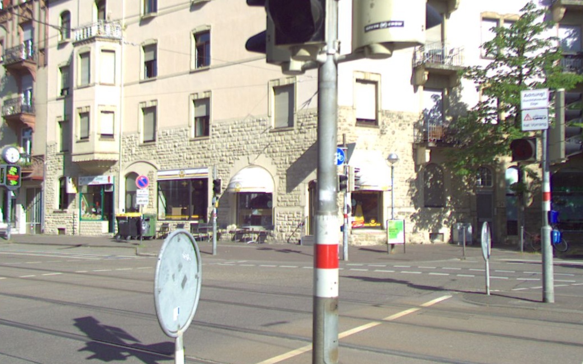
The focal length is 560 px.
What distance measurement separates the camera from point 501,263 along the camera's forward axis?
1895 centimetres

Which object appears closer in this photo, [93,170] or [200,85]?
[200,85]

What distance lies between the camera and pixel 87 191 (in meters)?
33.5

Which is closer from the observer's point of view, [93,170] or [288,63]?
[288,63]

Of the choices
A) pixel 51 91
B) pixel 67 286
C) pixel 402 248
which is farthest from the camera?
pixel 51 91

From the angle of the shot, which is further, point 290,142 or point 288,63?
point 290,142

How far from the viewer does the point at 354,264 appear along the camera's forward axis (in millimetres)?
17989

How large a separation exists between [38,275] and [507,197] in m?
21.9

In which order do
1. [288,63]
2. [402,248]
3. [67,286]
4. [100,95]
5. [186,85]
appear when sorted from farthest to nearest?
[100,95] → [186,85] → [402,248] → [67,286] → [288,63]

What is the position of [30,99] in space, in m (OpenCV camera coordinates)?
(-18.03, -5.54, 37.40)

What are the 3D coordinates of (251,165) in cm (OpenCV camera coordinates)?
(-188, -76, 2624)

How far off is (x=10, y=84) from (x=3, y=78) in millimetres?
1091

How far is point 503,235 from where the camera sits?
27064 millimetres

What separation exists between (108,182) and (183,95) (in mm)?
6995

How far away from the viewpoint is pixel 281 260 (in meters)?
19.2

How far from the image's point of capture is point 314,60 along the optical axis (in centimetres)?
306

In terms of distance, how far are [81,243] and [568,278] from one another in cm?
2300

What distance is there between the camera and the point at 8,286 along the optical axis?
1092 centimetres

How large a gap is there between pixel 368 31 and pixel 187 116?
87.4ft

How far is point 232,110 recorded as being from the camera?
27087 millimetres

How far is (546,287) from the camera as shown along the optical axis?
1169 centimetres

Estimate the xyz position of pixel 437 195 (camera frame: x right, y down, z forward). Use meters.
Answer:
(6.73, 0.62, 26.41)

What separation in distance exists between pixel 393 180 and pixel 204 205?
36.4 ft
